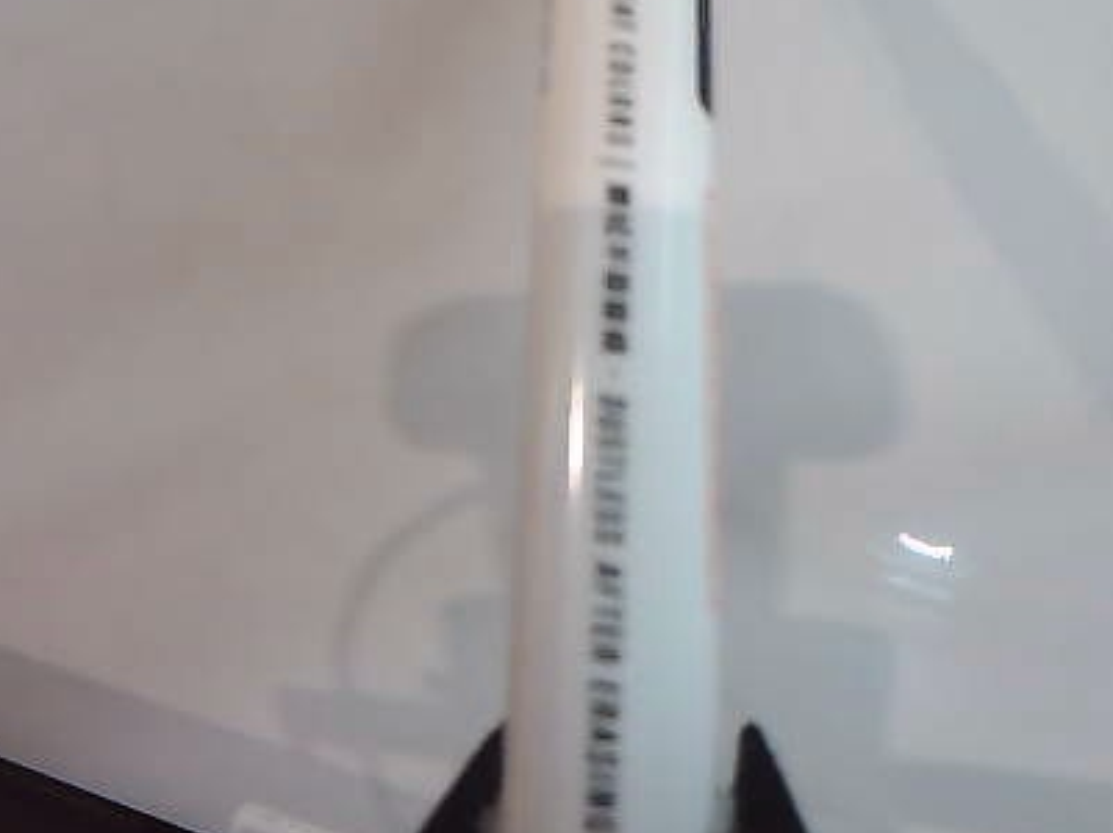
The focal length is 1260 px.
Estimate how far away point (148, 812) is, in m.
0.413
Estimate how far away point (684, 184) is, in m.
0.100
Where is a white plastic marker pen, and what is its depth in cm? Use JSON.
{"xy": [606, 828], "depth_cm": 8.0}
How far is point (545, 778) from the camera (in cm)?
8.1
